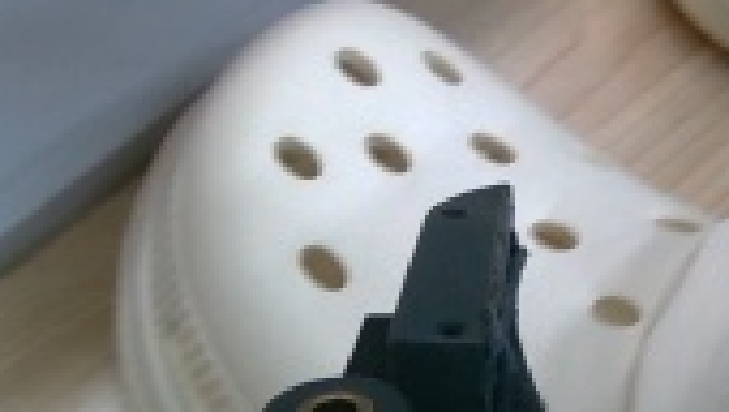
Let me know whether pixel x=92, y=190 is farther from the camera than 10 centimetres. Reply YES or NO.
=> YES
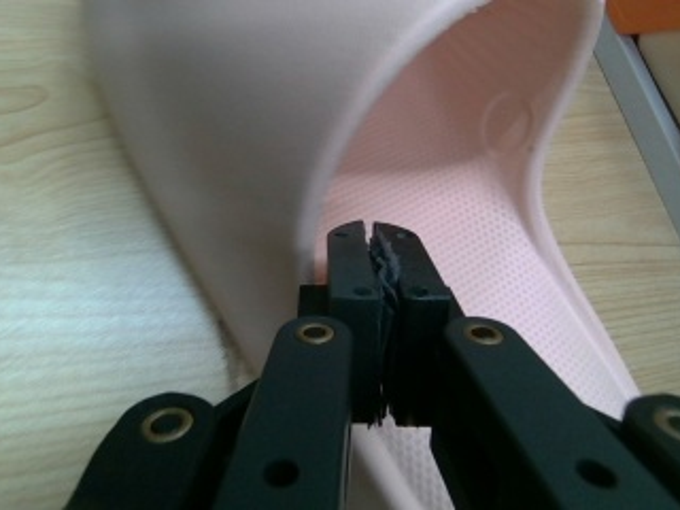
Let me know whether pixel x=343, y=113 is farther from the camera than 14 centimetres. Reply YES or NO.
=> NO
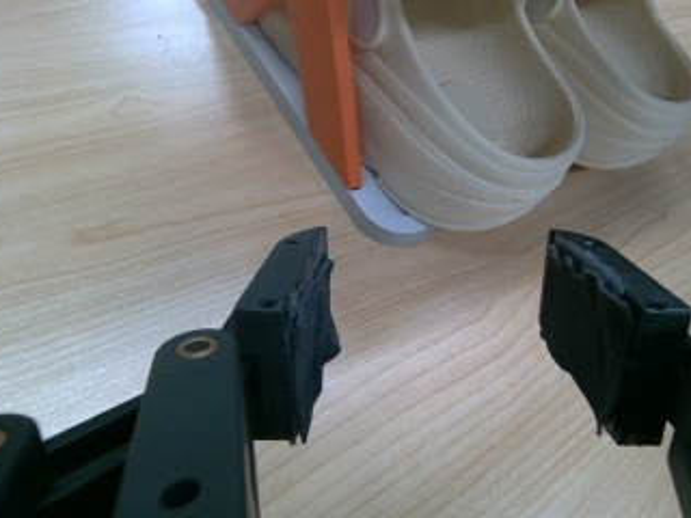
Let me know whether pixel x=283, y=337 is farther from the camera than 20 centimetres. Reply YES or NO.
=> NO
